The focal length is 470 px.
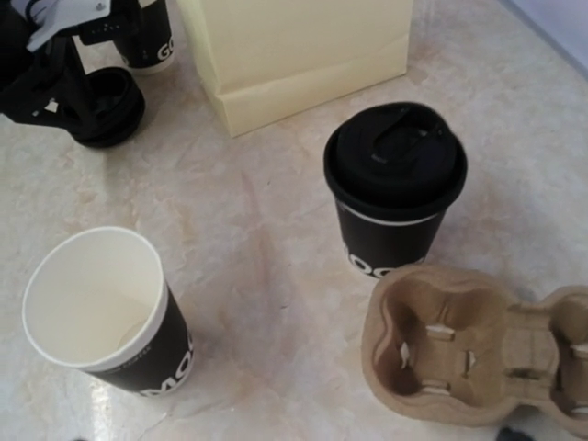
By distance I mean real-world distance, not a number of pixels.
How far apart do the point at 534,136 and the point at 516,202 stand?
9.2cm

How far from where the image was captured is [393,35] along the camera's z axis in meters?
0.444

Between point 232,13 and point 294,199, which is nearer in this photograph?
point 232,13

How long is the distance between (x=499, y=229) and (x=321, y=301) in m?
0.162

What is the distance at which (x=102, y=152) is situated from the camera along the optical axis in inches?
18.78

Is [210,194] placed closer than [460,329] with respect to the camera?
No

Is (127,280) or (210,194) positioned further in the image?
(210,194)

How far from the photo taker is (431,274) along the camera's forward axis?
305mm

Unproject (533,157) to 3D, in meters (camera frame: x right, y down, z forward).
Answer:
(0.232, -0.060, 0.414)

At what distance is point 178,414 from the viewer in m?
0.309

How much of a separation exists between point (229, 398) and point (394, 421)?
0.114 metres

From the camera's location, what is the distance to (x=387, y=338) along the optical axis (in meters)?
0.285

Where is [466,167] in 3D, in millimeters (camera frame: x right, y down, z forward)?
(105, -32, 267)

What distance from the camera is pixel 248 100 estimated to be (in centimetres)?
43.8

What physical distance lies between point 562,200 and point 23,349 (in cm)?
48.0

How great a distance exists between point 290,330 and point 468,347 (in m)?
0.129

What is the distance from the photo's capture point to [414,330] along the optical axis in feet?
1.063

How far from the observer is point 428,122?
11.04 inches

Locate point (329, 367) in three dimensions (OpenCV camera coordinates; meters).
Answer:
(0.028, 0.103, 0.320)

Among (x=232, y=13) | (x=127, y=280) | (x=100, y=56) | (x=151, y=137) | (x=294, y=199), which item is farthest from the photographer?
(x=100, y=56)

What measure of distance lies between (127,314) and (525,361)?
0.276 m

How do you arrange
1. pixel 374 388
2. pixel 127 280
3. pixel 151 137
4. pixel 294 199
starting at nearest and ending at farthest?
pixel 374 388 < pixel 127 280 < pixel 294 199 < pixel 151 137

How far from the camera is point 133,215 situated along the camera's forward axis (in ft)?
1.379
